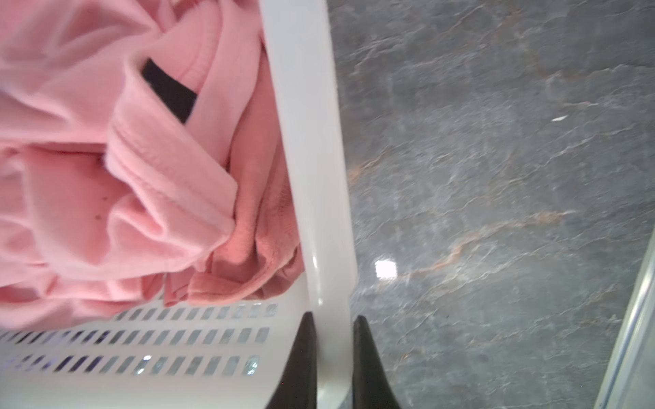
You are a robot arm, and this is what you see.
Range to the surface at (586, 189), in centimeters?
The z-distance from the camera to the surface at (586, 189) is 18.9 centimeters.
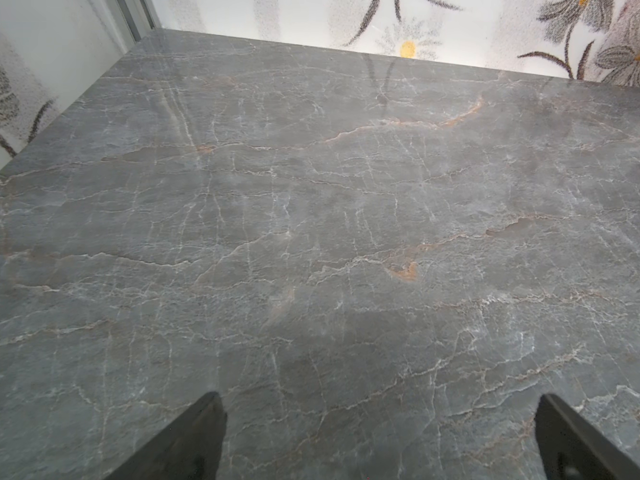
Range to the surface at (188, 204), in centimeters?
The z-distance from the camera to the surface at (188, 204) is 23.7 centimeters.
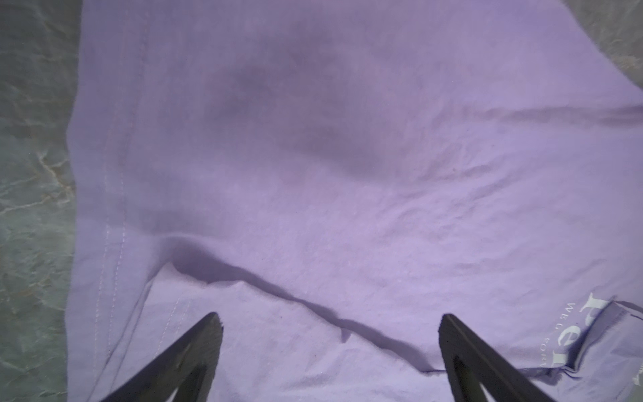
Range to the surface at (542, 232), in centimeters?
The z-distance from the camera to the surface at (542, 232) is 18.0 centimeters.
